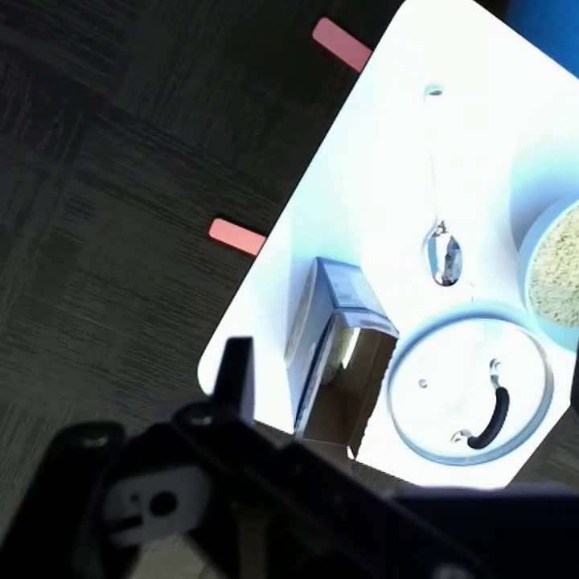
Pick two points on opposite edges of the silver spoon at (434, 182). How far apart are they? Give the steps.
Physical size ≈ 17.0 cm
Edge pixels: (424, 92), (446, 285)
Size in pixels = √((446 − 424)² + (285 − 92)²) = 194 px
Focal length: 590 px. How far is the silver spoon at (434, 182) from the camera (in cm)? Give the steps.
Distance from the camera = focal length × physical size ÷ size in pixels = 590 × 17.0 ÷ 194 = 51.7 cm
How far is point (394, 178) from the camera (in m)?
0.512
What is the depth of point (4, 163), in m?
1.070
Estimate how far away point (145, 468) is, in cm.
11.1
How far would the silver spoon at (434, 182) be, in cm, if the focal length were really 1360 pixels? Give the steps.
Distance from the camera = focal length × physical size ÷ size in pixels = 1360 × 17.0 ÷ 194 = 119.2 cm
